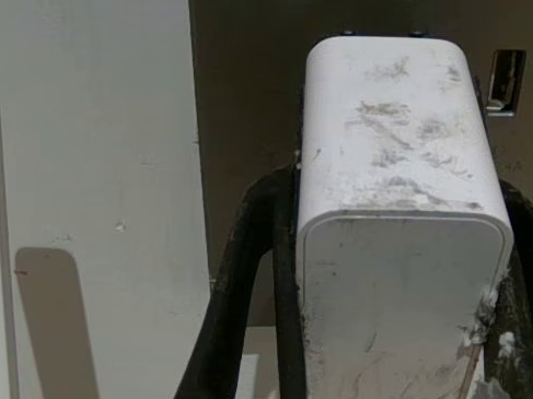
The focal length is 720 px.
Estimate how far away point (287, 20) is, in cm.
12.5
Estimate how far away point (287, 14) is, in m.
0.125
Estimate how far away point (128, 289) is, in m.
0.166
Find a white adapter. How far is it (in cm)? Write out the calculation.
Location: (403, 213)
Opposite edges: (297, 236), (511, 236)
Apparent size = 511 - 297 = 214 px
Actual size: about 2.9 cm
Depth = focal length * actual size / apparent size = 720 * 2.9 / 214 = 9.8 cm
